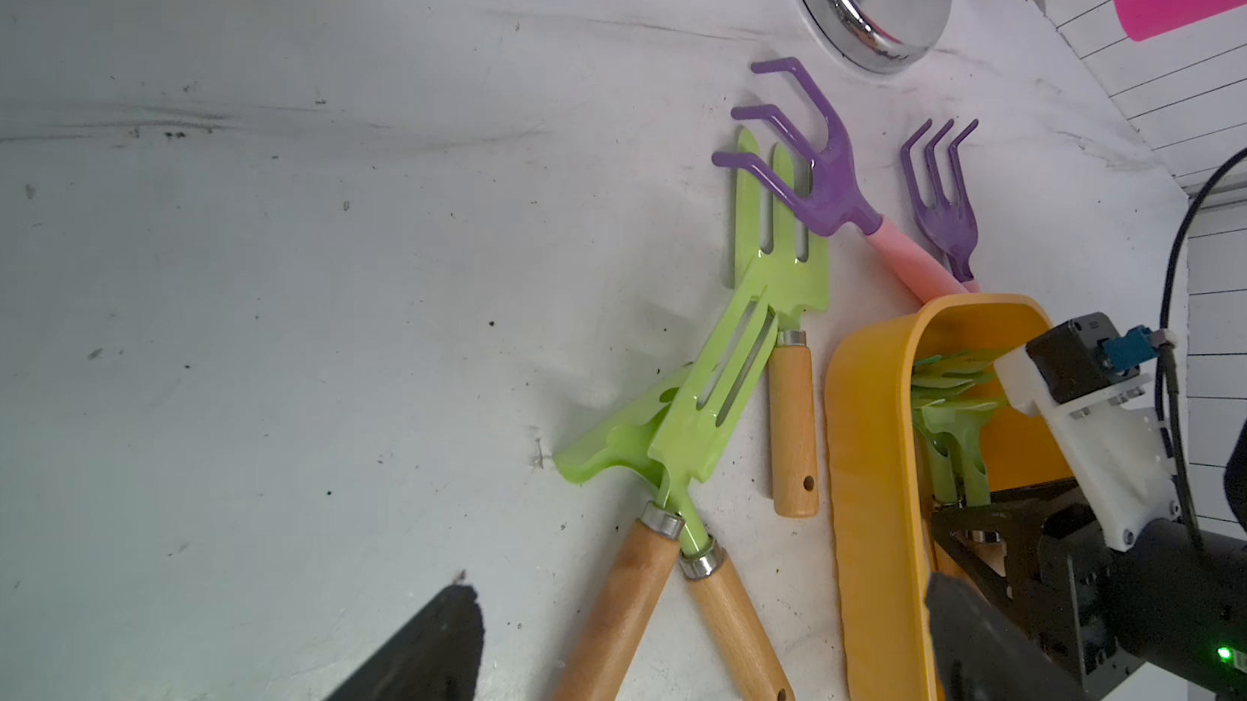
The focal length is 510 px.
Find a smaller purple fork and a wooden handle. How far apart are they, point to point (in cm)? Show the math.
Smaller purple fork: pixel (945, 221), depth ~ 36.7 cm
Wooden handle: pixel (599, 662), depth ~ 19.5 cm
Gap in the image plane ~ 29.0 cm
Depth gap = 36.7 - 19.5 = 17.2 cm
Straight-line distance = sqrt(gap in the image plane**2 + depth gap**2) = sqrt(29.0**2 + 17.2**2) = 33.7 cm
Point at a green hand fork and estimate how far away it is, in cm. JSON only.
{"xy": [799, 273], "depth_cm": 28.5}
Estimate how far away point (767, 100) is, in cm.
29.2
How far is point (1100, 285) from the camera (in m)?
0.528
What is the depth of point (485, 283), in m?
0.201
